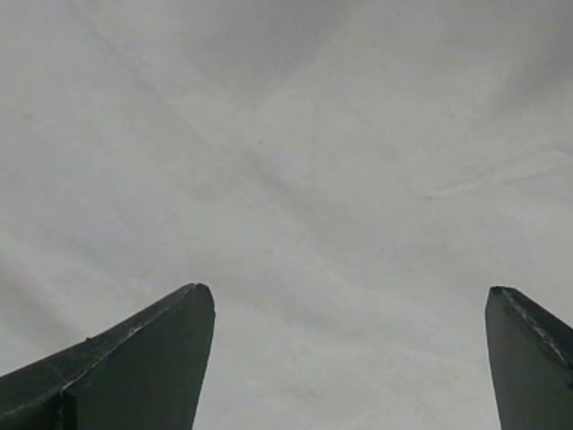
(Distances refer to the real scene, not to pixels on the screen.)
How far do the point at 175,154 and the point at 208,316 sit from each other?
0.247ft

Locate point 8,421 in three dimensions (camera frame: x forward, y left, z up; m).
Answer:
(0.075, 0.030, -0.023)

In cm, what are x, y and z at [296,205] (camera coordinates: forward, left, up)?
(20.9, -0.4, 0.3)

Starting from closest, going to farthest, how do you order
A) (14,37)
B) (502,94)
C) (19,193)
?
1. (502,94)
2. (14,37)
3. (19,193)

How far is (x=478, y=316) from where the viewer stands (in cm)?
21.0

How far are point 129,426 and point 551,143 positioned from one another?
0.14 metres

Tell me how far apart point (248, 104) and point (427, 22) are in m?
0.06

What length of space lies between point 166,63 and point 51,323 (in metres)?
0.11

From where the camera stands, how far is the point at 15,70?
211 mm

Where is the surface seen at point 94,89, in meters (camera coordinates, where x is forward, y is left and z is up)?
(0.209, 0.059, 0.039)

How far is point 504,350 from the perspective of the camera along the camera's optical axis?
0.402 ft

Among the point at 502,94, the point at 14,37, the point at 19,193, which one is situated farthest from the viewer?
the point at 19,193

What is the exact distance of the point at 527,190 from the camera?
191mm

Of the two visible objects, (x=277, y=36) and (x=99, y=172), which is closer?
(x=277, y=36)

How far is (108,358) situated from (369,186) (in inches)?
4.64

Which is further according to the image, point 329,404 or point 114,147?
point 329,404

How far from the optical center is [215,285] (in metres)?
0.23

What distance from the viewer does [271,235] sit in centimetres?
21.5

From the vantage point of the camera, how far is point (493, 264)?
0.20m

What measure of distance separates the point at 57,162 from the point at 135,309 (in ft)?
0.19

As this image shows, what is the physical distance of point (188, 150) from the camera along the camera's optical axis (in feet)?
0.69

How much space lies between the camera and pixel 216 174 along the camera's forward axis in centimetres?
21.1

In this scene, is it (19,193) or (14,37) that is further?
(19,193)
